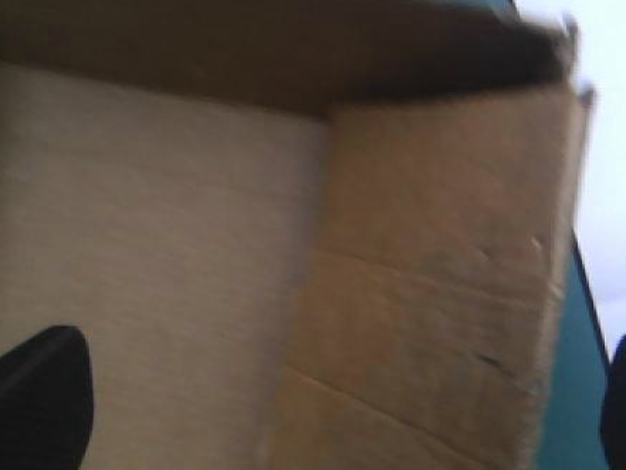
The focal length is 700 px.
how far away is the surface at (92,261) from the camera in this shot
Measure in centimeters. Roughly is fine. 29 centimeters
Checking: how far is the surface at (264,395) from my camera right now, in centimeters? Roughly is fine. 27 centimeters
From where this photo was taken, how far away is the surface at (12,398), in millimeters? 98 millimeters
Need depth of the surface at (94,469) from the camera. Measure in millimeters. 278 millimeters
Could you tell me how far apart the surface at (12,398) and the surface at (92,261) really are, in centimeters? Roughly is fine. 19 centimeters
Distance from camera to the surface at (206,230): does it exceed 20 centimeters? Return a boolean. true
